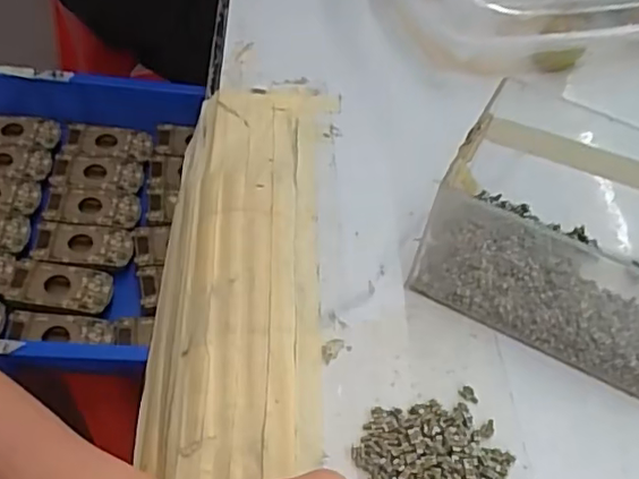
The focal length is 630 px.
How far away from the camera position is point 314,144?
0.381 metres

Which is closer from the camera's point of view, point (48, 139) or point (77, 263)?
point (77, 263)

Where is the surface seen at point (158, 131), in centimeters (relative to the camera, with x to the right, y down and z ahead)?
(-19.5, -12.4, 76.5)

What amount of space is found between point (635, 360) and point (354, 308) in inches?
5.02

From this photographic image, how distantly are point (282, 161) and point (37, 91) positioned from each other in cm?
50.4

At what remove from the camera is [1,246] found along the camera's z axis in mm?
630

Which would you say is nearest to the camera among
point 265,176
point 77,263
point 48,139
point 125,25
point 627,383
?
point 627,383

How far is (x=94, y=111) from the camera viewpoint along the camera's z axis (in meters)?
0.756

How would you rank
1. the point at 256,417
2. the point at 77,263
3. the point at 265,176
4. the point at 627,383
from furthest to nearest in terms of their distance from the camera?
the point at 77,263 > the point at 265,176 > the point at 627,383 > the point at 256,417

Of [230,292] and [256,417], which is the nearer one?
[256,417]

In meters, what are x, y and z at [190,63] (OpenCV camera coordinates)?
(-0.185, -0.242, 0.919)

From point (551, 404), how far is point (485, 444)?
4.2 centimetres

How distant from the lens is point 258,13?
1.712ft

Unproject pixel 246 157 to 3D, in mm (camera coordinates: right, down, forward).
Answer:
(-42, -44, 361)

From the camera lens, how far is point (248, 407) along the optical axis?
258 millimetres

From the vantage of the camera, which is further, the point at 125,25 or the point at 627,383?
the point at 125,25

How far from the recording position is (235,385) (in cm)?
26.4

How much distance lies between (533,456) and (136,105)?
0.619 m

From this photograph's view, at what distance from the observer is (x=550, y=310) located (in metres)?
0.295

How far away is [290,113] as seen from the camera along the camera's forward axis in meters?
0.396

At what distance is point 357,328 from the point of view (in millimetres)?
303

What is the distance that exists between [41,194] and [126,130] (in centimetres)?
13.0

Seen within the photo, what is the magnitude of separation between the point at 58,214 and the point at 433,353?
50.2 cm
